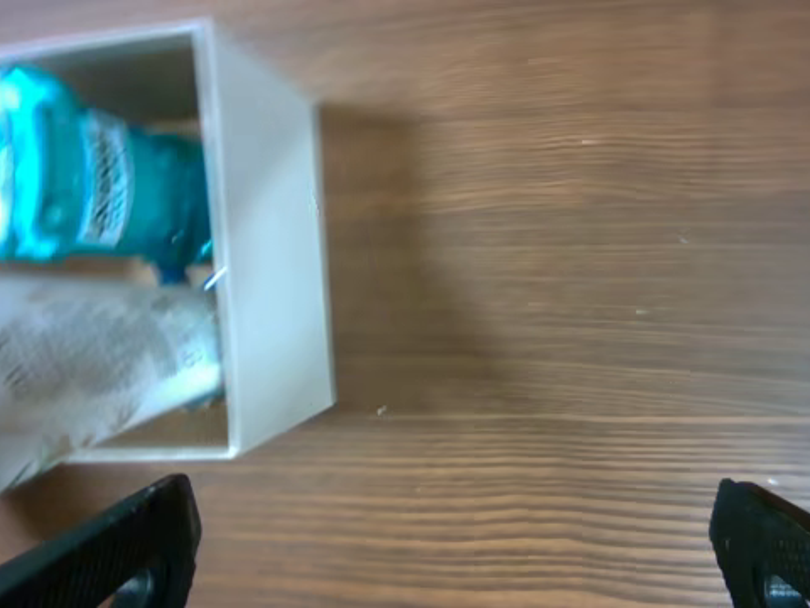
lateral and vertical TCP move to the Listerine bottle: 17.1cm left, then 2.2cm up
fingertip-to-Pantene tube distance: 15.9cm
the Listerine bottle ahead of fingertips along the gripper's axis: 15.5cm
